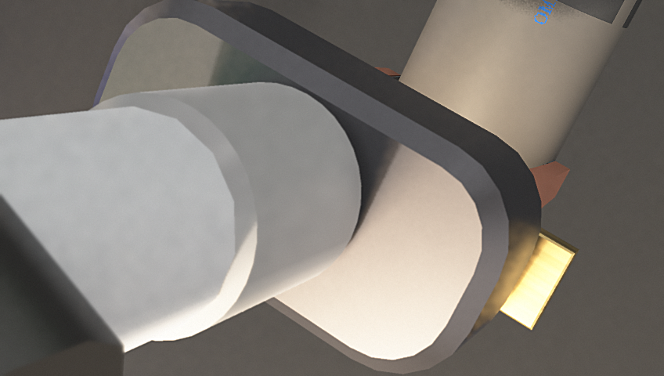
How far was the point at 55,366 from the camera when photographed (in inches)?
4.60

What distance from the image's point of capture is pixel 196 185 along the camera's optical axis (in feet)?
0.579

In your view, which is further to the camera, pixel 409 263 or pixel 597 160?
pixel 597 160

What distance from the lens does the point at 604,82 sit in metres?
0.670

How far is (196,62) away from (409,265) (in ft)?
0.220

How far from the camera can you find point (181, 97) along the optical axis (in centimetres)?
19.2

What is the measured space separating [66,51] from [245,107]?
1.615 ft

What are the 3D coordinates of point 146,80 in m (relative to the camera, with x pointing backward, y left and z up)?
(-0.251, 0.043, 0.025)

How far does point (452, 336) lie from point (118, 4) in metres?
0.500

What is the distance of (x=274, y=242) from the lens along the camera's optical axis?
0.194 metres

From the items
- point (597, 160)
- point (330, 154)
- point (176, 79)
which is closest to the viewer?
point (330, 154)

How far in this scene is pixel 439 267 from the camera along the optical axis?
226 millimetres

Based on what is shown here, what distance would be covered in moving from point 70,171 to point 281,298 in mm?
98

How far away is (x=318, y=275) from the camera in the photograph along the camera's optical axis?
23.8 centimetres

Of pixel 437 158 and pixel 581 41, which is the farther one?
pixel 581 41

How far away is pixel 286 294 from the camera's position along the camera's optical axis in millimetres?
242

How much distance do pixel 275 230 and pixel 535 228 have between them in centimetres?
7.7

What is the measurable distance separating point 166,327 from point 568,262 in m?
0.110

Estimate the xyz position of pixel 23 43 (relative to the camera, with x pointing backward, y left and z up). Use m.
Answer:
(-0.668, 0.192, 0.090)

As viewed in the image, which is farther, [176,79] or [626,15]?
[626,15]

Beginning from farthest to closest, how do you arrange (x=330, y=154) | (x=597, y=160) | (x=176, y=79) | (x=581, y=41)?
(x=597, y=160), (x=581, y=41), (x=176, y=79), (x=330, y=154)

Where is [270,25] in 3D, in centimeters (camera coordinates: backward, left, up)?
(-25.4, 1.5, 3.8)

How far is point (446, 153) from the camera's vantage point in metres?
0.225
